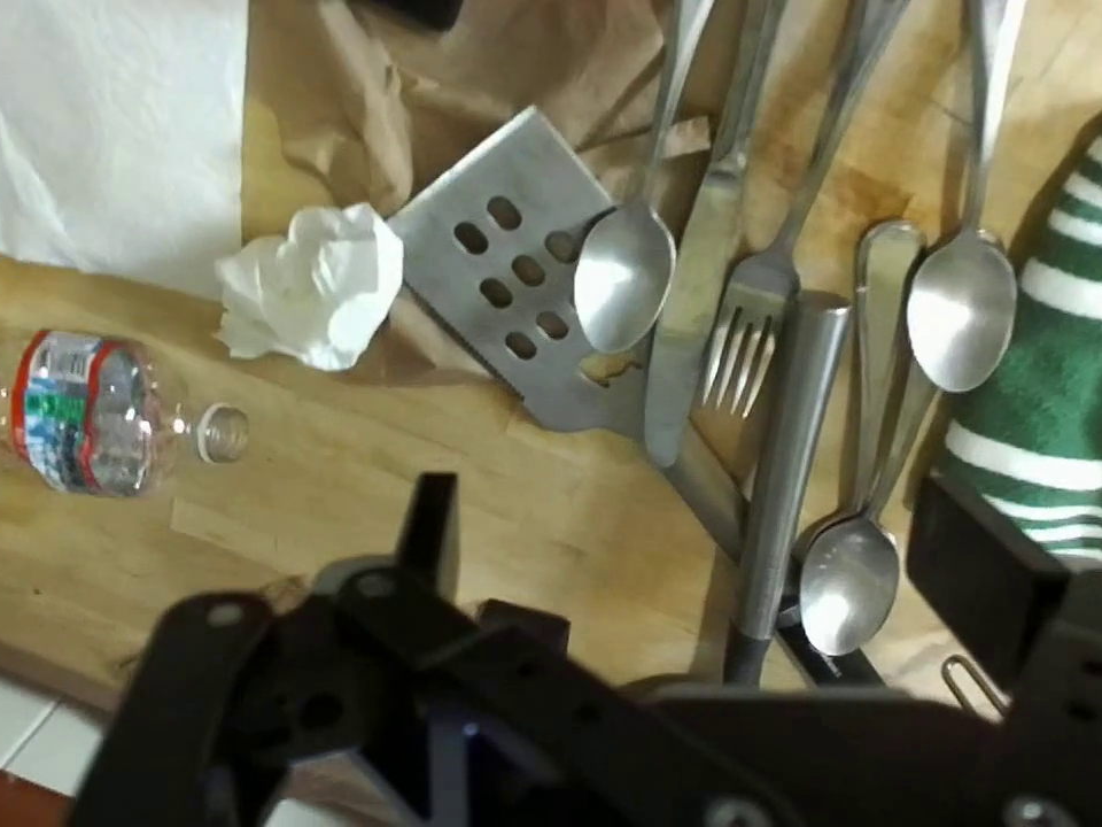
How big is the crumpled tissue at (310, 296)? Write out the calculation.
True span ≈ 6.6 cm
Endpoints: (310, 207), (310, 366)
Span in the image = 366 - 207 = 159 px
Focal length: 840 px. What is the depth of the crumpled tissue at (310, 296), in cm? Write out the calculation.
Distance from the camera = focal length × true span / span in the image = 840 × 6.6 / 159 = 34.9 cm
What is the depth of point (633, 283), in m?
0.325
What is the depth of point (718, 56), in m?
0.291
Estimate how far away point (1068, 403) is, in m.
0.309
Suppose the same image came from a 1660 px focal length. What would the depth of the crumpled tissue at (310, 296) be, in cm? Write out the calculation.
Distance from the camera = focal length × true span / span in the image = 1660 × 6.6 / 159 = 68.9 cm
